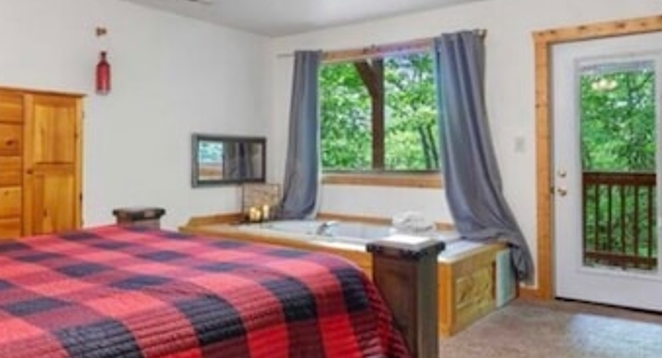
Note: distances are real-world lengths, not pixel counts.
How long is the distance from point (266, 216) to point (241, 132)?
0.83m

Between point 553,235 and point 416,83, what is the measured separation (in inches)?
65.2

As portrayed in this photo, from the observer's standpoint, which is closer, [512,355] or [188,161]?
[512,355]

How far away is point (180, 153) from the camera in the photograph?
5014 mm

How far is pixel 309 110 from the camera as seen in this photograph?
18.3 ft

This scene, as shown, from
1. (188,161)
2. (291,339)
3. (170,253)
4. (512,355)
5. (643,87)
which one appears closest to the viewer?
(291,339)

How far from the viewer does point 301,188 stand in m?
5.59

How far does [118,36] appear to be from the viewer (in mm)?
4431

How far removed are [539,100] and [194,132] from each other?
2.76m

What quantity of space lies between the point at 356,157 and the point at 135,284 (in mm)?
4060

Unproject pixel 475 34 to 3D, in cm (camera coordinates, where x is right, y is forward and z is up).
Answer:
(108, 471, 110)

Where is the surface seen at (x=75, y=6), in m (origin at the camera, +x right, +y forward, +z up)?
(-1.83, 4.10, 1.22)

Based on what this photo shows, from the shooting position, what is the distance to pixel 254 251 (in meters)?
2.16

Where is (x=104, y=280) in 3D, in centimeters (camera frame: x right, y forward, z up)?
(-66, 170, -29)

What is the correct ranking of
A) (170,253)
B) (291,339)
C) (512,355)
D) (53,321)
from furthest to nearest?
(512,355)
(170,253)
(291,339)
(53,321)

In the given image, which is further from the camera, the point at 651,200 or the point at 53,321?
the point at 651,200

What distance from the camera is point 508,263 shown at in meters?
4.53

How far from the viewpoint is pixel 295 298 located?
166cm

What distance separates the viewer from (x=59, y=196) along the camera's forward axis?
3.62 meters

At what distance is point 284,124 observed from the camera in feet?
19.3

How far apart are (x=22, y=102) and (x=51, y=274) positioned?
2039 millimetres

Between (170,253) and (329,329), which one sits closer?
(329,329)

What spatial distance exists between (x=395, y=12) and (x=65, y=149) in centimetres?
285
